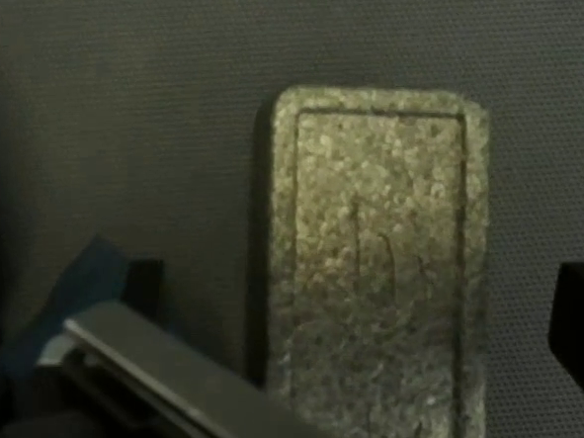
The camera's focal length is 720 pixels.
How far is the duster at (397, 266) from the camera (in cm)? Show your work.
Actual size ≈ 4.9 cm
Edge pixels: (266, 264), (483, 268)
Apparent size = sqrt((483 - 266)^2 + (268 - 264)^2) = 217 px
Depth = focal length * actual size / apparent size = 720 * 4.9 / 217 = 16.3 cm
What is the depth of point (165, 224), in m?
0.190
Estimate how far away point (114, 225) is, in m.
0.190
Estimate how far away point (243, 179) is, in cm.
19.0
